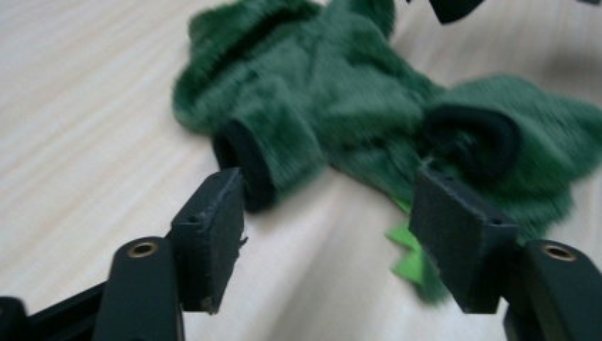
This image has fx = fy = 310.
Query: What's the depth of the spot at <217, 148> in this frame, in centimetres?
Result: about 16.1 centimetres
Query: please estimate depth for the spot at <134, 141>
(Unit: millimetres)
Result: about 195 millimetres
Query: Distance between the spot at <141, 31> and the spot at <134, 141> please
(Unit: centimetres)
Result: about 11.7 centimetres
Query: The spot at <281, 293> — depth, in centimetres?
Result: about 14.9 centimetres
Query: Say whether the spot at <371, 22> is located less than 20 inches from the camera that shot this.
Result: yes
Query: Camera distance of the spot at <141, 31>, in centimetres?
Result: about 25.5 centimetres
